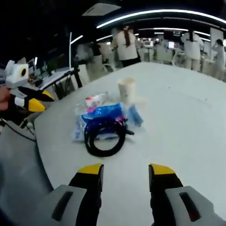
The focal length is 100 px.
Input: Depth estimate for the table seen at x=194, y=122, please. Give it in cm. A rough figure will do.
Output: The camera is 23 cm from the table seen at x=194, y=122.
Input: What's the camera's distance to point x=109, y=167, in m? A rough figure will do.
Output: 0.20 m or so.
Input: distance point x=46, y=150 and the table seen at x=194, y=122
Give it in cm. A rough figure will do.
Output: About 49 cm apart.
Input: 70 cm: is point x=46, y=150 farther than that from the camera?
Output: No.
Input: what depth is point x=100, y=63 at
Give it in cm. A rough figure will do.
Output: Maybe 405 cm.
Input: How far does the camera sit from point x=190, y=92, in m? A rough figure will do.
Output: 0.36 m.
